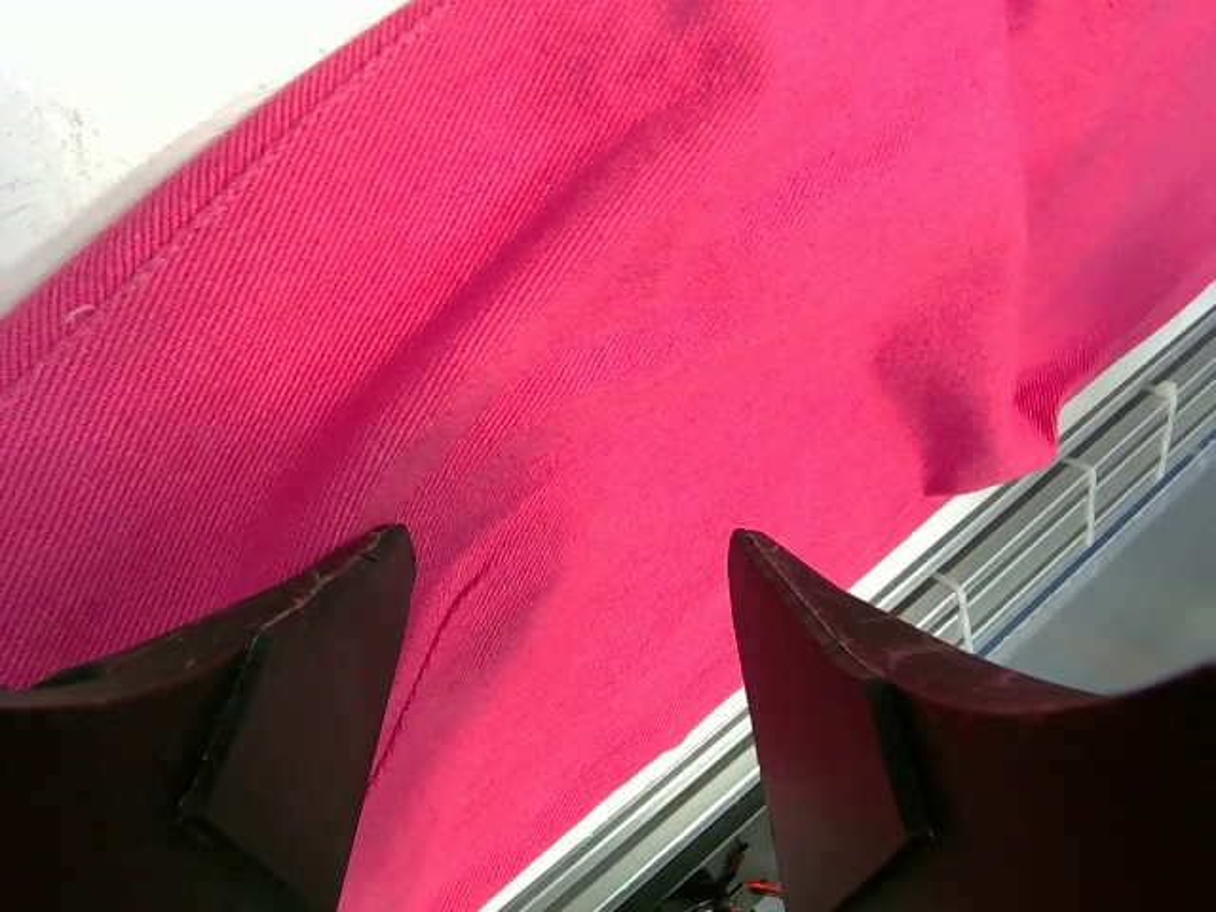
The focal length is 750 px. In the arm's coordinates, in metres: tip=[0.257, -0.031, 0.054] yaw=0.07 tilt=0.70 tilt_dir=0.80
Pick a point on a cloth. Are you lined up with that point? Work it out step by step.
Cloth: at (627, 285)
Where the gripper would land if lowered vertically: (505, 491)
Offset right in the image ≈ 0.029 m
Offset up in the image ≈ 0.045 m
Image right, in the arm's axes = (cos(yaw), sin(yaw)) = (cos(0.07), sin(0.07)) = (0.998, 0.070)
Image up, in the arm's axes = (-sin(yaw), cos(yaw)) = (-0.070, 0.998)
Move = offset right * image right + offset up * image up = 0.029 * (0.998, 0.070) + 0.045 * (-0.070, 0.998) = (0.026, 0.047) m
Target = tip + move = (0.257, -0.031) + (0.026, 0.047) = (0.283, 0.016) m
Distance to move = sqrt(0.026^2 + 0.047^2) = 0.054 m
Lined up (within 0.02 m)? 0.054 >= 0.02, so no
